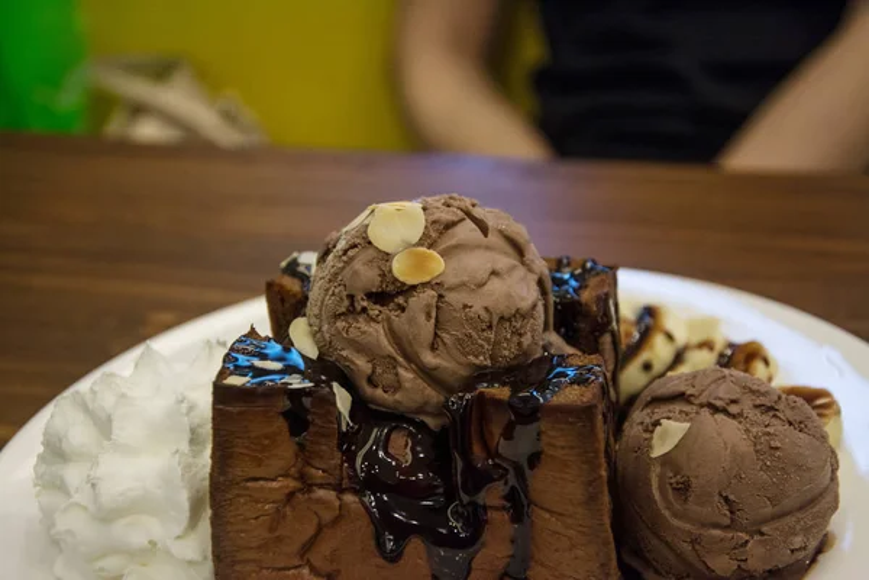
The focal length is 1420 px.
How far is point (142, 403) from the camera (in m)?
0.371
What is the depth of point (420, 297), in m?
0.338
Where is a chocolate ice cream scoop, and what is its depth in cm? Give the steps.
Location: (429, 300)
Edges: (313, 329), (548, 271)
Size in pixels = sqrt((548 - 313)^2 + (329 - 271)^2) = 242 px
Real size ≈ 5.8 cm
Depth = focal length * real size / size in pixels = 1420 * 5.8 / 242 = 34.0 cm
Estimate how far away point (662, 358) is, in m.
0.426
